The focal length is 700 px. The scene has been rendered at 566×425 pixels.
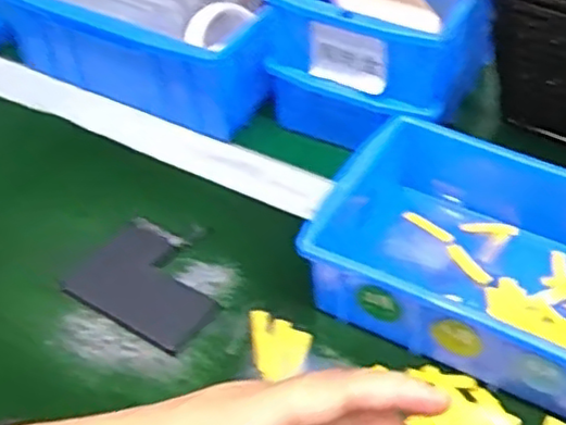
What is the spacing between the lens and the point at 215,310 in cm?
43.3

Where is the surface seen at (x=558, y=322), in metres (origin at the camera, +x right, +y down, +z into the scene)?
(0.164, 0.066, 0.401)

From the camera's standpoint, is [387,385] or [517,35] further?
[517,35]

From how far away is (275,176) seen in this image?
0.529 m

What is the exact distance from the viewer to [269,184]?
1.724ft

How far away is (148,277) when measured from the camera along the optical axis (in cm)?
45.4

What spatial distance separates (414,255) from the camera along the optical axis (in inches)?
17.66

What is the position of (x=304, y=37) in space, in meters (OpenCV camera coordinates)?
(0.016, -0.124, 0.494)

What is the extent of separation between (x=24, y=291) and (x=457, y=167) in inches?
11.20

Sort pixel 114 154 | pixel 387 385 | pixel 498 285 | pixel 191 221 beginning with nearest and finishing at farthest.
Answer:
pixel 387 385, pixel 498 285, pixel 191 221, pixel 114 154

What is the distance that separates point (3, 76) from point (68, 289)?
0.252 m

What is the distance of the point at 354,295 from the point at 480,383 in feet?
0.285

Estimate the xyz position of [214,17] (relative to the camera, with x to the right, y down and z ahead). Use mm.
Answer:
(-49, -142, 519)

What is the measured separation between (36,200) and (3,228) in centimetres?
2.9

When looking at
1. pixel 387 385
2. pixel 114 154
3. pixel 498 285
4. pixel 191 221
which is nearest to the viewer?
pixel 387 385

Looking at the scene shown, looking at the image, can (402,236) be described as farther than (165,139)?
No

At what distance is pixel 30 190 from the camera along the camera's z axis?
0.513 m

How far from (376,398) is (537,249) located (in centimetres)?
22.8

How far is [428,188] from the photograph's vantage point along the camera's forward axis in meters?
0.478

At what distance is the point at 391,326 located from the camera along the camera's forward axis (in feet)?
1.305

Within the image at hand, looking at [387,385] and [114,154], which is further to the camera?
[114,154]

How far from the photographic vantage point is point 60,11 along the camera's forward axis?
1.715 ft

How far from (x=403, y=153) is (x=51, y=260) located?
23.3cm
